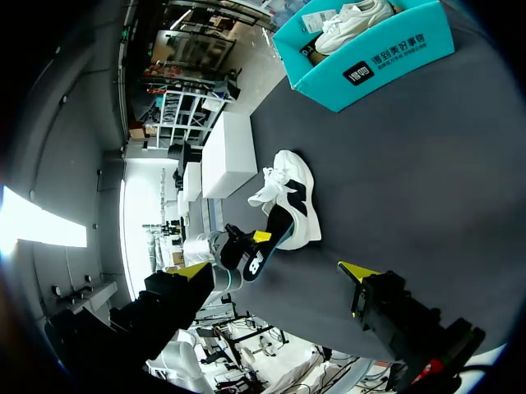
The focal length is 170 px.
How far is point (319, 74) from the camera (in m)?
0.256
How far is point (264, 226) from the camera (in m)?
0.670
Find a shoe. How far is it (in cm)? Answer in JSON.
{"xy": [289, 182], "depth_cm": 45.1}
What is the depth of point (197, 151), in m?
3.658
